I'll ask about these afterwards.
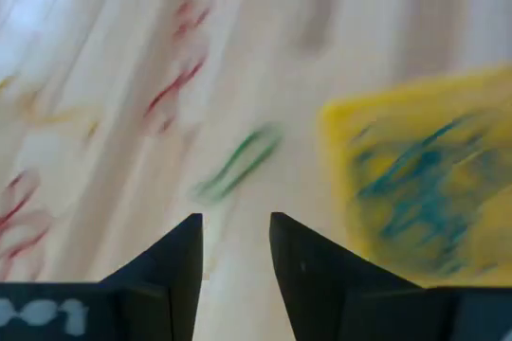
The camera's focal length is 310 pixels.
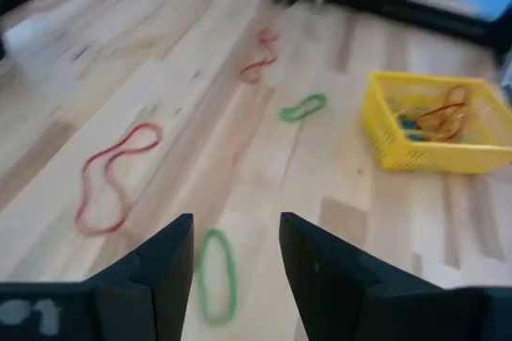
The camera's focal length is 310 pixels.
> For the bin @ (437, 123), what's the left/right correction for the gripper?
10.6 in to the right or so.
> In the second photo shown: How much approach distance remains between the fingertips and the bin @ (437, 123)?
That'd be 11.1 in.
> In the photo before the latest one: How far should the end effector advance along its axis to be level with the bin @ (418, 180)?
The bin @ (418, 180) is 3.5 in ahead.
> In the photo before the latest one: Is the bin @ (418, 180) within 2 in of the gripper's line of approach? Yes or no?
No
